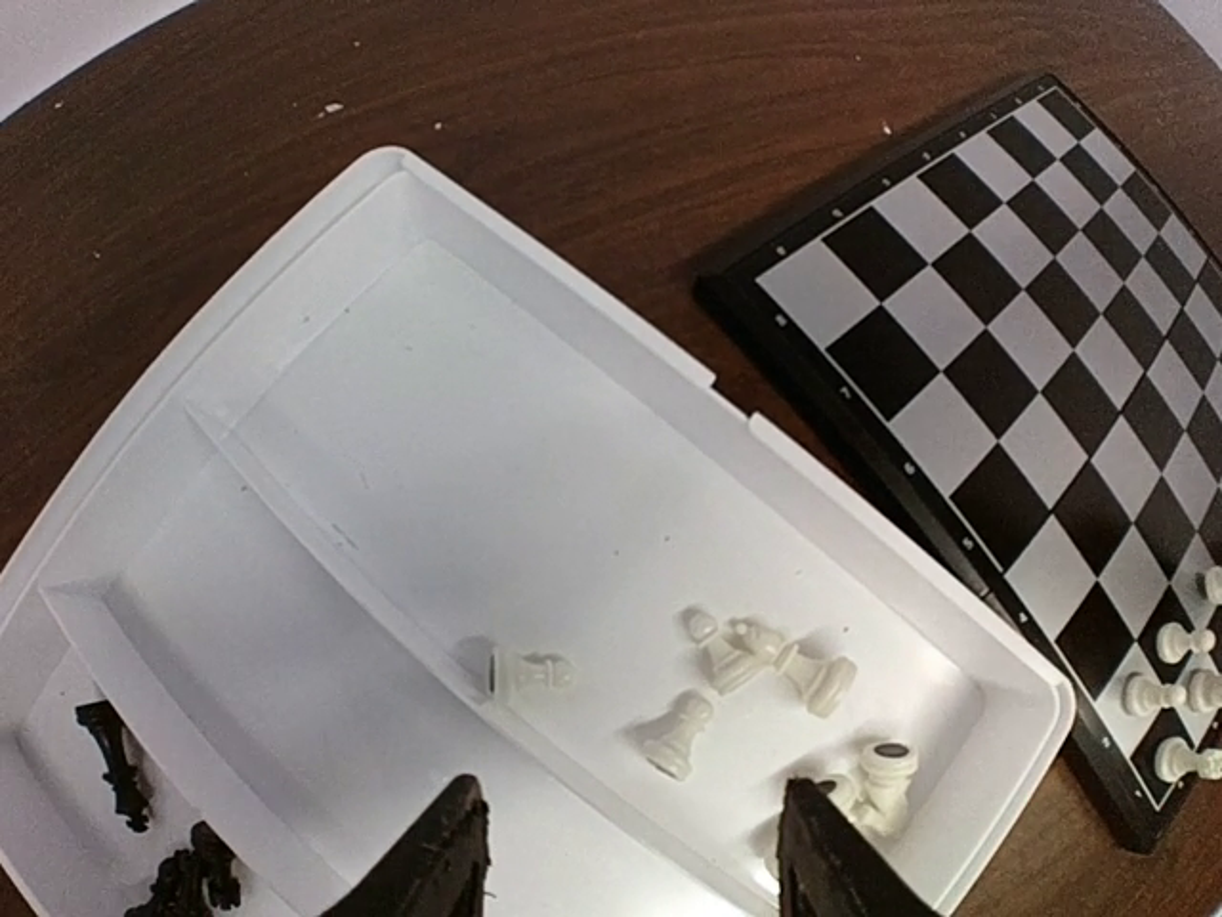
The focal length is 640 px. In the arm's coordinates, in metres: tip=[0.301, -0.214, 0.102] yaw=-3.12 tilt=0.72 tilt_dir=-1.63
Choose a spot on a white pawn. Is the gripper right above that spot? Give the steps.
White pawn: pixel (669, 753)
Where the gripper would land: (612, 744)
Error right in the picture ≈ 0.016 m
Error up in the picture ≈ -0.001 m
Picture right, in the arm's axes = (cos(yaw), sin(yaw)) = (cos(-3.12), sin(-3.12)) = (-1.000, -0.022)
Picture up, in the arm's axes = (-sin(yaw), cos(yaw)) = (0.022, -1.000)
Move = error right × picture right + error up × picture up = 0.016 × (-1.000, -0.022) + (-0.001) × (0.022, -1.000) = (-0.016, 0.001) m
Target = tip + move = (0.301, -0.214) + (-0.016, 0.001) = (0.285, -0.213) m
Length of the move = √((-0.016)² + 0.001²) = 0.016 m
Lined up (within 0.02 m)? 0.016 < 0.02, so yes
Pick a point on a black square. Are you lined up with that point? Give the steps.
Black square: pixel (867, 243)
Where the gripper would land: (612, 744)
Error right in the picture ≈ 0.091 m
Error up in the picture ≈ 0.168 m
Picture right, in the arm's axes = (cos(yaw), sin(yaw)) = (cos(-3.12), sin(-3.12)) = (-1.000, -0.022)
Picture up, in the arm's axes = (-sin(yaw), cos(yaw)) = (0.022, -1.000)
Move = error right × picture right + error up × picture up = 0.091 × (-1.000, -0.022) + 0.168 × (0.022, -1.000) = (-0.087, -0.170) m
Target = tip + move = (0.301, -0.214) + (-0.087, -0.170) = (0.214, -0.384) m
Length of the move = √((-0.087)² + (-0.170)²) = 0.191 m
Lined up (within 0.02 m)? 0.191 ≥ 0.02, so no
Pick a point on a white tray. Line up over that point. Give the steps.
White tray: pixel (413, 430)
Where the gripper would land: (612, 744)
Error right in the picture ≈ -0.064 m
Error up in the picture ≈ 0.094 m
Picture right, in the arm's axes = (cos(yaw), sin(yaw)) = (cos(-3.12), sin(-3.12)) = (-1.000, -0.022)
Picture up, in the arm's axes = (-sin(yaw), cos(yaw)) = (0.022, -1.000)
Move = error right × picture right + error up × picture up = -0.064 × (-1.000, -0.022) + 0.094 × (0.022, -1.000) = (0.066, -0.093) m
Target = tip + move = (0.301, -0.214) + (0.066, -0.093) = (0.367, -0.307) m
Length of the move = √(0.066² + (-0.093)²) = 0.114 m
Lined up already (within 0.02 m)? 0.114 ≥ 0.02, so no
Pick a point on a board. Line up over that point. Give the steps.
Board: pixel (986, 310)
Where the gripper would land: (612, 744)
Error right in the picture ≈ 0.137 m
Error up in the picture ≈ 0.146 m
Picture right, in the arm's axes = (cos(yaw), sin(yaw)) = (cos(-3.12), sin(-3.12)) = (-1.000, -0.022)
Picture up, in the arm's axes = (-sin(yaw), cos(yaw)) = (0.022, -1.000)
Move = error right × picture right + error up × picture up = 0.137 × (-1.000, -0.022) + 0.146 × (0.022, -1.000) = (-0.134, -0.149) m
Target = tip + move = (0.301, -0.214) + (-0.134, -0.149) = (0.167, -0.363) m
Length of the move = √((-0.134)² + (-0.149)²) = 0.200 m
Lined up already (within 0.02 m)? 0.200 ≥ 0.02, so no
